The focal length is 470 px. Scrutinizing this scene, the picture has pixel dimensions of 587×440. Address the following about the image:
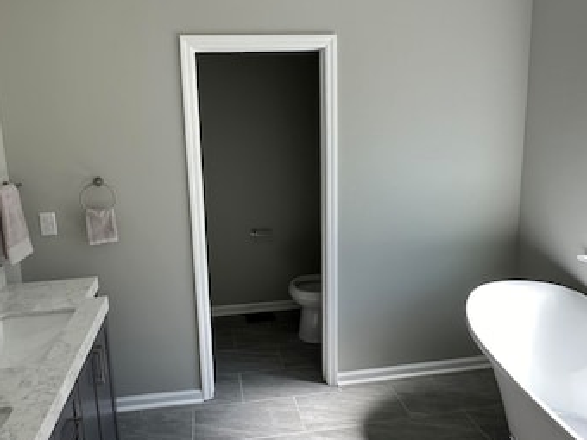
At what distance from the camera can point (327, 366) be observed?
3045 mm

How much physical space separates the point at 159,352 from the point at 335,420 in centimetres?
108

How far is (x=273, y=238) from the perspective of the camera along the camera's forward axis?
13.4ft

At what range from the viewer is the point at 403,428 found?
8.80 ft

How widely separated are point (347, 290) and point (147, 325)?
1211 millimetres

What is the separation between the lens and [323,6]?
2.47 m

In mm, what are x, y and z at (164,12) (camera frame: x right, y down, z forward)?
(-672, -1078, 2303)

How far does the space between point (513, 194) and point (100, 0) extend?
8.61 ft

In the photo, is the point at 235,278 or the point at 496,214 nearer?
the point at 496,214

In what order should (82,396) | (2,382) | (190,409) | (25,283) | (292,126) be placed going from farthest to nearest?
1. (292,126)
2. (190,409)
3. (25,283)
4. (82,396)
5. (2,382)

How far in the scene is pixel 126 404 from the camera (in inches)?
110

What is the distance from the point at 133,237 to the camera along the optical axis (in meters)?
2.55

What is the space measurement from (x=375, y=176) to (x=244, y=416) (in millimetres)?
1582

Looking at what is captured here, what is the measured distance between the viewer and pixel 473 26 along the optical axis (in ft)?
8.81

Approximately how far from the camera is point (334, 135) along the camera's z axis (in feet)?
8.68

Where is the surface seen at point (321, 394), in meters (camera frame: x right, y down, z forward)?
(0.16, 1.06, 2.97)

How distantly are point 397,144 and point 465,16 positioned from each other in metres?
0.81

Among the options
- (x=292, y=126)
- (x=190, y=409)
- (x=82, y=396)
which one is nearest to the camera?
(x=82, y=396)

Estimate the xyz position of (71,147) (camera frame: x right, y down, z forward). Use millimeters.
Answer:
(-1185, -390, 2372)

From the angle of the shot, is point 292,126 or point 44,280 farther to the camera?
point 292,126

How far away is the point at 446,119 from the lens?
2.78m

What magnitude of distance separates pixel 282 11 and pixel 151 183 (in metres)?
1.17

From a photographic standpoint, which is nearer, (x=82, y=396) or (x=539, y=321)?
(x=82, y=396)
